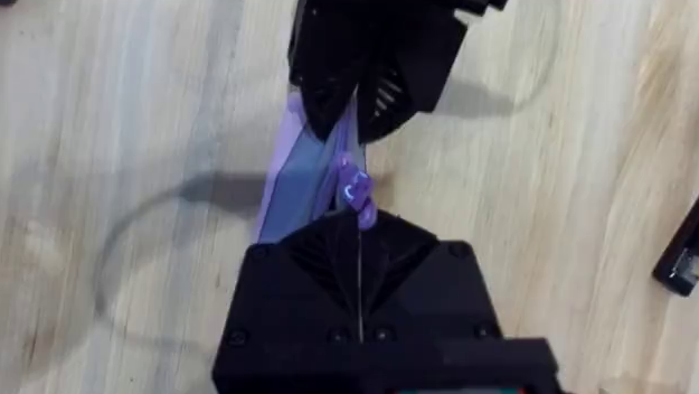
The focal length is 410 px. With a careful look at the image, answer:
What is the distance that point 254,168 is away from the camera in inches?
12.99

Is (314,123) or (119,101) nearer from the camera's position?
(314,123)

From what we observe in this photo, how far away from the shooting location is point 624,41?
37.9 centimetres

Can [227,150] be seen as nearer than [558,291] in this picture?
Yes

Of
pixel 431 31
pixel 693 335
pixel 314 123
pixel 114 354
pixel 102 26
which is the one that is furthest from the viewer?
pixel 693 335

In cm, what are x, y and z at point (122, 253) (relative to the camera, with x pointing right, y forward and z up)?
(-17.4, 31.8, -4.3)

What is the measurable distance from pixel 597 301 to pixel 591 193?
108 mm

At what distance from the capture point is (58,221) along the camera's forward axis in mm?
308

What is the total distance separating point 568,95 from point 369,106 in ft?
0.75

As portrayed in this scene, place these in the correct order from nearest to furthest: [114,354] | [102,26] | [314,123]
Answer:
[314,123]
[102,26]
[114,354]

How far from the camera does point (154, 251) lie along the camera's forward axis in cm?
32.2

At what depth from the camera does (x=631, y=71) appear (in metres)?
0.38

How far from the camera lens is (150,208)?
0.32 m

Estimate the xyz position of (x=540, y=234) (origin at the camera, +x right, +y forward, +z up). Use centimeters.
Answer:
(17.9, 38.1, -3.5)

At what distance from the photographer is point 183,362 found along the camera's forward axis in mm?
334

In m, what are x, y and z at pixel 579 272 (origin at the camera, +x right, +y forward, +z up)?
(0.222, 0.392, -0.073)

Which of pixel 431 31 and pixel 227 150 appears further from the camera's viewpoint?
pixel 227 150

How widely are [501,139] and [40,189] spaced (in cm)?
37.2

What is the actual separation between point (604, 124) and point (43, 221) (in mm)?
482

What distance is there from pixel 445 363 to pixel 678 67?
449mm

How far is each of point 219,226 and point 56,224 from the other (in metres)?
0.12

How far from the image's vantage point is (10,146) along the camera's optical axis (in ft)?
0.98

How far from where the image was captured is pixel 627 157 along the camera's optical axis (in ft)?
1.28
